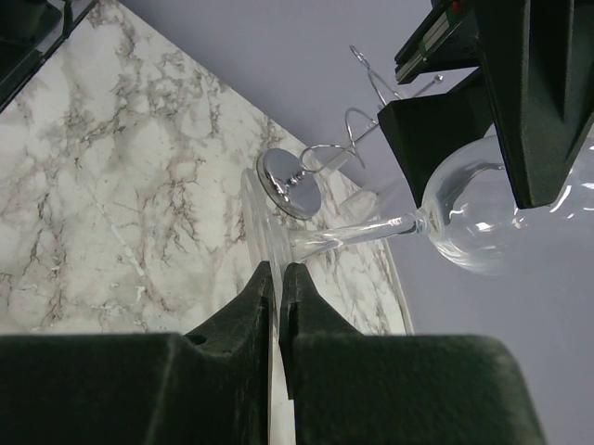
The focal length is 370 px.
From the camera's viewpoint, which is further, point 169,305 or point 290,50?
point 290,50

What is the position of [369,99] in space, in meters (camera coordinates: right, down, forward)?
(0.156, -0.274, 0.802)

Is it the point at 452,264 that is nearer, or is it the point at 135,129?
the point at 135,129

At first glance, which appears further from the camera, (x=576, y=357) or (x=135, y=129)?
(x=576, y=357)

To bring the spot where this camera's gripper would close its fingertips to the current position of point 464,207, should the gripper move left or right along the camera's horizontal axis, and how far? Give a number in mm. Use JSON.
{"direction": "right", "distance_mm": 83}

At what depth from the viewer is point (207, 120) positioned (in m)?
0.598

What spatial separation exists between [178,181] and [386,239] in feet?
1.874

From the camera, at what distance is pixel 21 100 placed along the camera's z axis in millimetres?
374

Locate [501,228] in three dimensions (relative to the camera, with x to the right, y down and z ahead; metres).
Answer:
(0.091, 0.002, 0.163)

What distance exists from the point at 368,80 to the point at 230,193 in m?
0.420

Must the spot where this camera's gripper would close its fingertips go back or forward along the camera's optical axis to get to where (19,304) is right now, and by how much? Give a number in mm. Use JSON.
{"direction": "forward", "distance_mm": 133}

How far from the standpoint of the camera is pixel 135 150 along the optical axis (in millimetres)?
452

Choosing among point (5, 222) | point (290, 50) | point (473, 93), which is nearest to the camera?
point (473, 93)

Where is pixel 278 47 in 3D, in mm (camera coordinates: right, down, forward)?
(-38, -342, 703)

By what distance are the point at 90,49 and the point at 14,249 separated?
319 millimetres

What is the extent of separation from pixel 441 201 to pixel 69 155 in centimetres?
37.8

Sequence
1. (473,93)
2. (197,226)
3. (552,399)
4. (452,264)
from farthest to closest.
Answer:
(452,264), (552,399), (197,226), (473,93)

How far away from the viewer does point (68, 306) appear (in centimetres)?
30.7

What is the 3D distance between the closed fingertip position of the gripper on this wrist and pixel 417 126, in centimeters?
11.8

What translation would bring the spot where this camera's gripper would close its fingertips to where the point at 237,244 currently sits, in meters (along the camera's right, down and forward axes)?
(-0.077, 0.009, 0.348)

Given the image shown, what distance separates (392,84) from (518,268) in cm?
69.3

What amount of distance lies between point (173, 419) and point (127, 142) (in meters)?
0.479

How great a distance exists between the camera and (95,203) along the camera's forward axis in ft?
1.228

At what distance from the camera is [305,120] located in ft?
2.714

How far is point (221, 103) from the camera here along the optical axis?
658 millimetres

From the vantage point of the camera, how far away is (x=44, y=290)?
30.0 cm

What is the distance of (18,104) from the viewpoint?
368 millimetres
